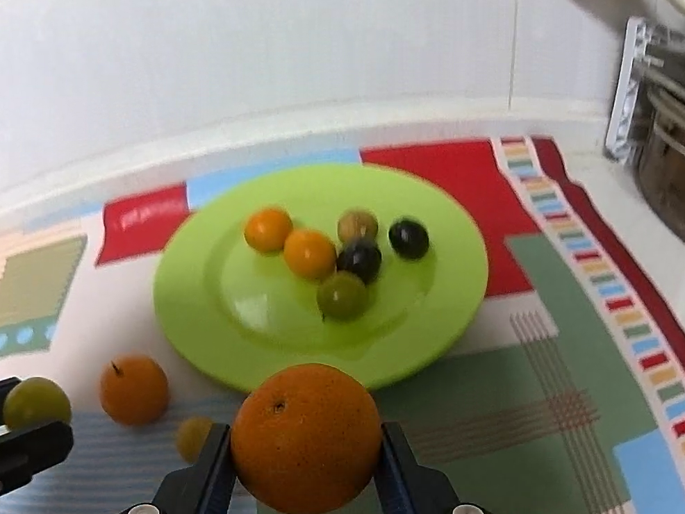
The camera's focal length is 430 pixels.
**Is the green plate at <234, 309> closer to the image's right edge than to its left edge? Format: JSON**
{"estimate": "no"}

**Sweeping a vertical line from the image's left edge toward its right, would it reach the yellow-green fruit at <37, 400> before the large orange at <307, 435>? Format: JSON**
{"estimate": "yes"}

